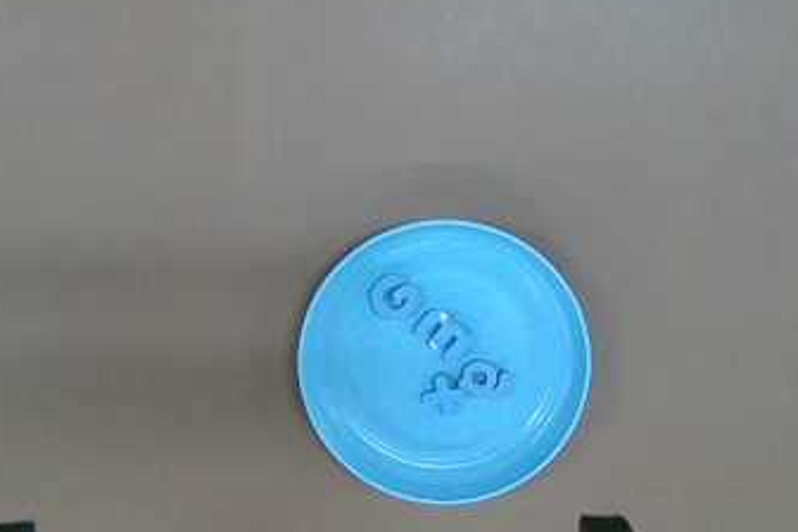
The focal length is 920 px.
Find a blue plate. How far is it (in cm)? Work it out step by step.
Pixel: (445, 338)
Opposite edges: (298, 362), (590, 362)
Size in pixels = 590 − 298 = 292 px
True size ≈ 19.8 cm
Depth = focal length × true size ÷ size in pixels = 920 × 19.8 ÷ 292 = 62.4 cm
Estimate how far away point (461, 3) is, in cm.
62.0
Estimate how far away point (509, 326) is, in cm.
63.6
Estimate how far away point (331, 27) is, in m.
0.625
